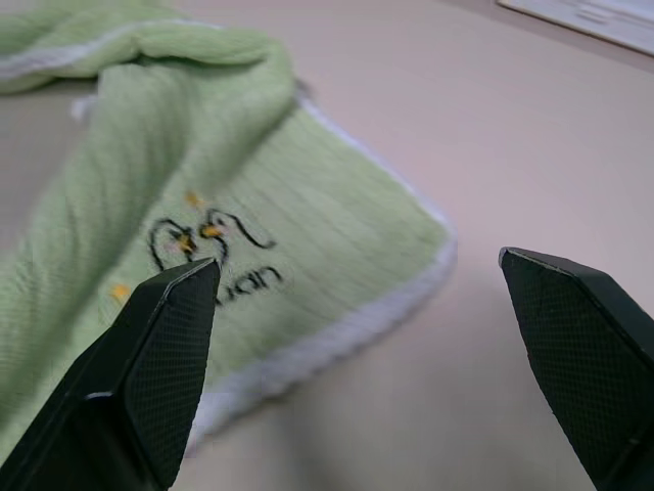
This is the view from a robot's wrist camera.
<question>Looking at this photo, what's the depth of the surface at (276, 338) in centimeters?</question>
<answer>The surface at (276, 338) lies at roughly 13 centimeters from the camera.</answer>
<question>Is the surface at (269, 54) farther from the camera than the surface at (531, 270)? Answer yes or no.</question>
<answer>yes</answer>
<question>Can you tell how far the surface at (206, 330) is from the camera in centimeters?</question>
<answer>The distance between the lens and the surface at (206, 330) is 9 centimeters.</answer>
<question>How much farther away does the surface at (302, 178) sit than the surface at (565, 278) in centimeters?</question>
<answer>The depth of the surface at (302, 178) exceeds that of the surface at (565, 278) by 11 centimeters.</answer>
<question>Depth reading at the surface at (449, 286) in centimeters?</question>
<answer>From where the picture was taken, the surface at (449, 286) is about 15 centimeters away.</answer>
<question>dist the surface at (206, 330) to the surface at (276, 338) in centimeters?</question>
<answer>Taking depth into account, the surface at (206, 330) and the surface at (276, 338) are 4 centimeters apart.</answer>
